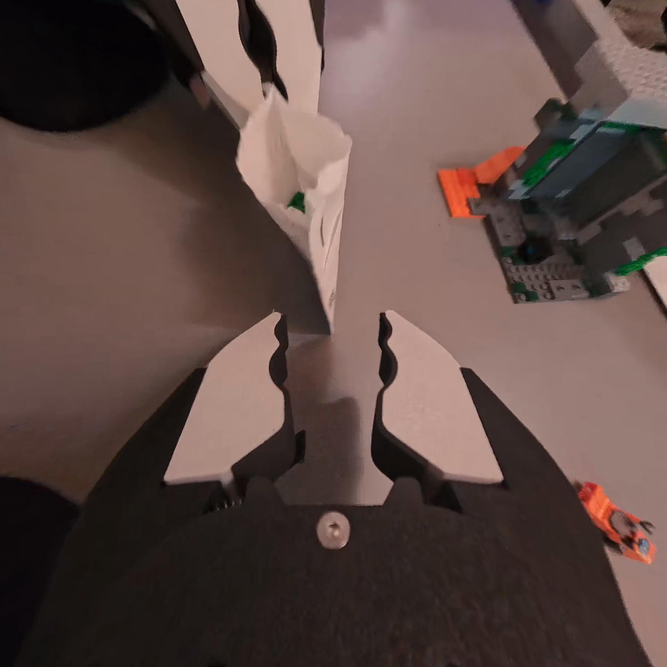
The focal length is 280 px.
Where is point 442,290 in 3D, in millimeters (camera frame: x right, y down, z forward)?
(81, -32, 207)

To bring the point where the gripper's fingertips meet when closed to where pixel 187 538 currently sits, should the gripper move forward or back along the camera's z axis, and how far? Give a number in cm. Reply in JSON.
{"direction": "back", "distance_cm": 9.6}

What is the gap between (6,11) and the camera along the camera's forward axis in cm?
18.5

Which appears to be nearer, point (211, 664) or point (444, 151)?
point (211, 664)

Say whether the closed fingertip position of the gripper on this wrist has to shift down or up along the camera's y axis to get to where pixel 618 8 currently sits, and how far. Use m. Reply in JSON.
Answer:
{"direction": "up", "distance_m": 2.776}

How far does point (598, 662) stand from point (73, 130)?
1.029 ft

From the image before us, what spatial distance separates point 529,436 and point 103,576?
0.09 m

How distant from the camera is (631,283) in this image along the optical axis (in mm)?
252

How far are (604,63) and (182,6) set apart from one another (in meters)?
0.23

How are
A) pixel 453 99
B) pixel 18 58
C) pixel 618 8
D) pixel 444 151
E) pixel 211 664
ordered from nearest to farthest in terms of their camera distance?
pixel 211 664 → pixel 18 58 → pixel 444 151 → pixel 453 99 → pixel 618 8

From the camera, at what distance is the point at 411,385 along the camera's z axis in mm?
86

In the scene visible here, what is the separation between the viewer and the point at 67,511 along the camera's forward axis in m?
0.12

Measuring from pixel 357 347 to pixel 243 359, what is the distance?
0.316 feet

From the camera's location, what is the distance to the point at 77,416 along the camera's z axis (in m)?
0.14

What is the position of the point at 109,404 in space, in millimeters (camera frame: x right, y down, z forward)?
(-114, 36, 142)

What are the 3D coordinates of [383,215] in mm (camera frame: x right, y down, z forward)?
(39, -93, 220)

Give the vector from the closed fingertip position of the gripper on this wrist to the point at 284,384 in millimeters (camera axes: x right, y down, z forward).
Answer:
(-29, 38, 20)

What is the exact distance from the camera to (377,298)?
7.67 inches

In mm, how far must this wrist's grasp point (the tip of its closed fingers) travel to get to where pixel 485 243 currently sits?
167

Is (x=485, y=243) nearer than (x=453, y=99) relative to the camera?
Yes

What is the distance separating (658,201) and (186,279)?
0.32m

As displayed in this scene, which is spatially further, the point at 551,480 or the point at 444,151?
the point at 444,151

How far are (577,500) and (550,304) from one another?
0.709ft

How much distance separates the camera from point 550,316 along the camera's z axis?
22.0 centimetres

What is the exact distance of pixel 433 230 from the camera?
0.23 m

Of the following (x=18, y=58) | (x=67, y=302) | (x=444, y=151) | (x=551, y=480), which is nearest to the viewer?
(x=551, y=480)

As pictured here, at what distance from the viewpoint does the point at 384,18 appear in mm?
310
